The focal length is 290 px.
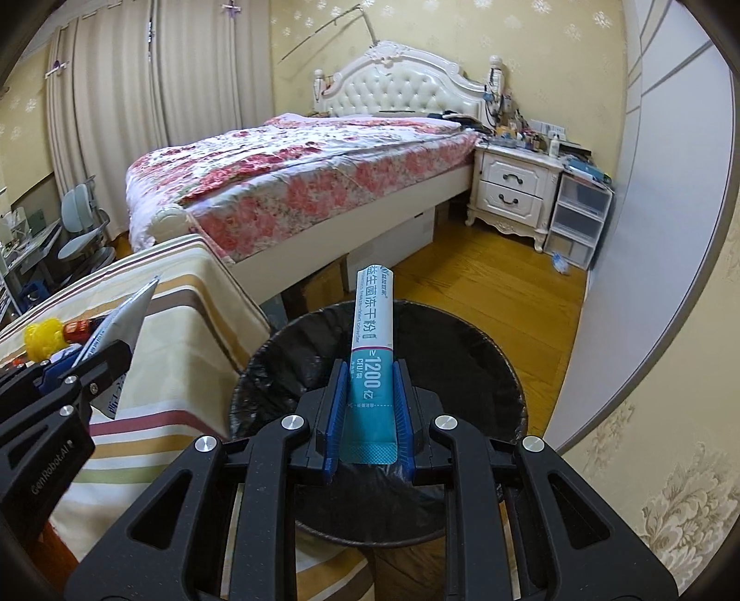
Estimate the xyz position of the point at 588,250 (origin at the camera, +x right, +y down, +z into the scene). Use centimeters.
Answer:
(124.6, -27.8, 126.8)

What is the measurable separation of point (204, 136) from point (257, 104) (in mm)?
687

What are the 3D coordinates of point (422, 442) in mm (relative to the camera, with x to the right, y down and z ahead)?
(15, 41, 74)

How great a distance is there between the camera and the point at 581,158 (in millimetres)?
1218

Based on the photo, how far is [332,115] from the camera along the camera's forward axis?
232.5cm

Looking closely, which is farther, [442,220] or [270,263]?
[442,220]

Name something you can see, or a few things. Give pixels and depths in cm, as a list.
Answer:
- black-lined trash bin (490,370): 27.4 cm

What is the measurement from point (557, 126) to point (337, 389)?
6.741 ft

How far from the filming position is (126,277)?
28.3 centimetres

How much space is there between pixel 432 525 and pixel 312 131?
1.666 m

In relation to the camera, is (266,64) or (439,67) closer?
(439,67)

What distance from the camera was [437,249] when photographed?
149.6cm

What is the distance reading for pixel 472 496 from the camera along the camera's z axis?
0.050m

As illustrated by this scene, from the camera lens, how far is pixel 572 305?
1.107 metres

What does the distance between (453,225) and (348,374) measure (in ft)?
5.786

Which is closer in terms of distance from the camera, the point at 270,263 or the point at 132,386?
the point at 132,386

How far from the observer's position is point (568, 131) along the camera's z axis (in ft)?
4.139

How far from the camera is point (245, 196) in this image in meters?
0.633
